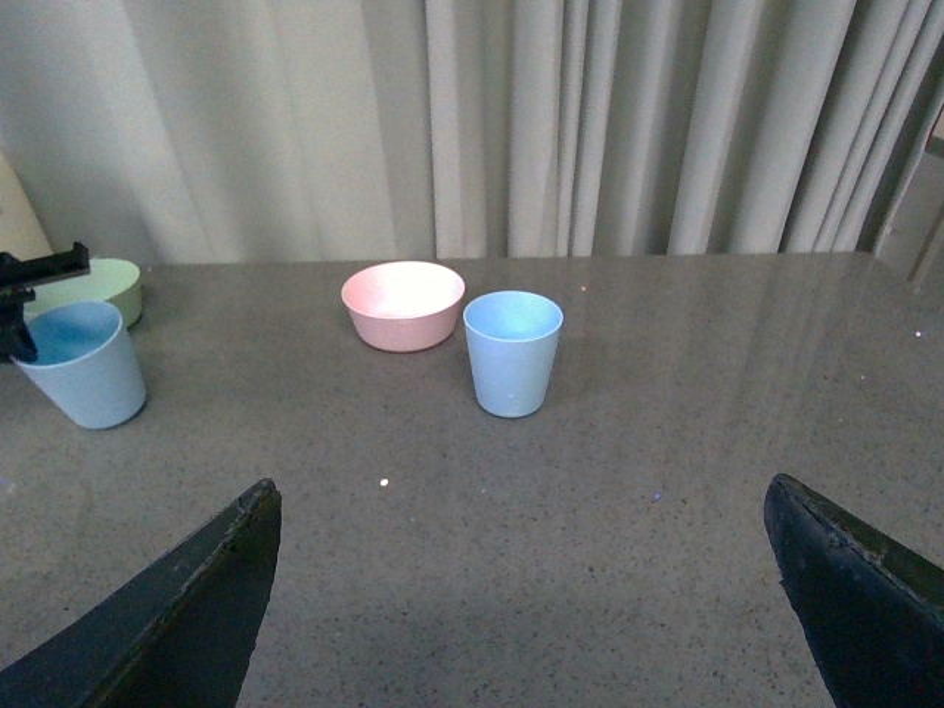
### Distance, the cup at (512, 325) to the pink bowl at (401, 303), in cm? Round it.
17

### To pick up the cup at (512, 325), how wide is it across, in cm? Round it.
6

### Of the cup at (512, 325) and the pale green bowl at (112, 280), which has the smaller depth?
cup

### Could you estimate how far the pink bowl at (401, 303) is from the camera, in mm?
624

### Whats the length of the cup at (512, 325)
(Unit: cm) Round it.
10

